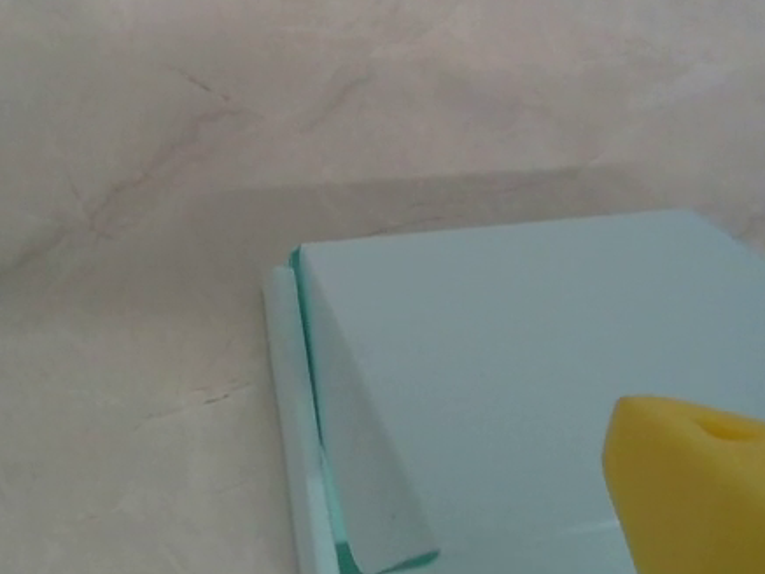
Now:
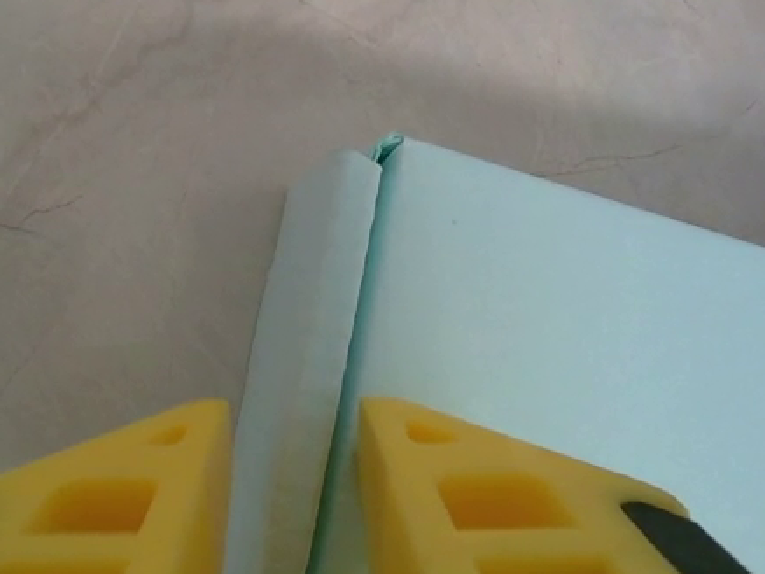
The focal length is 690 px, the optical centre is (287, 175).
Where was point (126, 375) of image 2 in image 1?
[163, 310]
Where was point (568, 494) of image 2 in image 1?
on the gripper
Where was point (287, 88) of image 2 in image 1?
[252, 162]
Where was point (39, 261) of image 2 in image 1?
[119, 252]
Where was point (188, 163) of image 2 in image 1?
[195, 203]
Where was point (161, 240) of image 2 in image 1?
[181, 242]
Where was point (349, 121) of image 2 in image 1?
[289, 178]
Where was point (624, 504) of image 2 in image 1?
on the gripper
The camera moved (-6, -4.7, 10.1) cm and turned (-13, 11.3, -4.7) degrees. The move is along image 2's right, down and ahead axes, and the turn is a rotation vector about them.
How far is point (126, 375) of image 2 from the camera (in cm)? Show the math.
Match in image 1: (163, 310)
Lens distortion: small
Corrected for the turn = (163, 310) rotated by (13, -11.3, 4.7) degrees = (14, 138)
Shift in y = 138 - 375 = -237 px
Pixels from centre = 138 - 175 = -37 px
Depth = (focal length * move down - pixels from centre * move ahead) / shift = (690 * (-4.7) - (-37) * 10.1) / (-237) = (-3243 - (-373.7)) / (-237) = -2869.3 / (-237) = 12.1 cm
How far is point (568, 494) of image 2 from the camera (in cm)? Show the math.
Match in image 1: it moves with the camera, so can't triangulate
Estimated depth ≈ 6.5 cm
